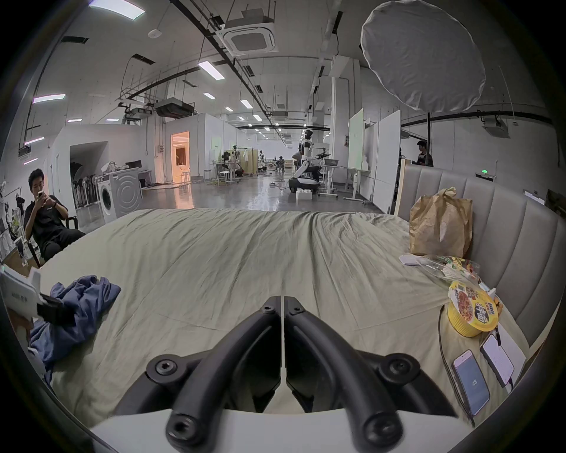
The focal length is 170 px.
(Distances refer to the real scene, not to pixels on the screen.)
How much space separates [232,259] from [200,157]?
717.1cm

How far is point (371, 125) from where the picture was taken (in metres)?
2.947

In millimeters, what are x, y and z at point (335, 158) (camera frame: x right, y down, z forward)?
(1756, -2270, 5122)

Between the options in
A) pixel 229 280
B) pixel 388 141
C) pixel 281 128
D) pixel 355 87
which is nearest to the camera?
pixel 229 280

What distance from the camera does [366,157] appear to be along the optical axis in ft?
10.947

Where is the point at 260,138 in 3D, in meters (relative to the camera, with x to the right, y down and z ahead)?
(-0.993, -3.845, 6.632)

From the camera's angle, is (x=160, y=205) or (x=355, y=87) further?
(x=355, y=87)

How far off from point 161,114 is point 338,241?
790.8 centimetres

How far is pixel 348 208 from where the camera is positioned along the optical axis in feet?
9.856

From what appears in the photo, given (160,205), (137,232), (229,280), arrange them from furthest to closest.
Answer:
(160,205) > (137,232) > (229,280)

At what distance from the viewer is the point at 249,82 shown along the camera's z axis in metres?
5.089

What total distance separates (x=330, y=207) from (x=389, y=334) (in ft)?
9.556

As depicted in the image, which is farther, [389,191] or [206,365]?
[389,191]

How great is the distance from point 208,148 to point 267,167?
267.6cm

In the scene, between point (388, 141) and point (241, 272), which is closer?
point (241, 272)

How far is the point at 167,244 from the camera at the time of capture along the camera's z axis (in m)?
0.549

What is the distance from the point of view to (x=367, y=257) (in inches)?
20.29

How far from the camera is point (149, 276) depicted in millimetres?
367

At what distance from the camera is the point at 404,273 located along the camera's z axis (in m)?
0.418

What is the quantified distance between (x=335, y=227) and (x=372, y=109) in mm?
7237

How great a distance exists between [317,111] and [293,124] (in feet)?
3.997

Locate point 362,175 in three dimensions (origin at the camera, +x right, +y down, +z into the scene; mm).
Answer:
(1991, -1301, 3805)

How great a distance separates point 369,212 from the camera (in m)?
2.806
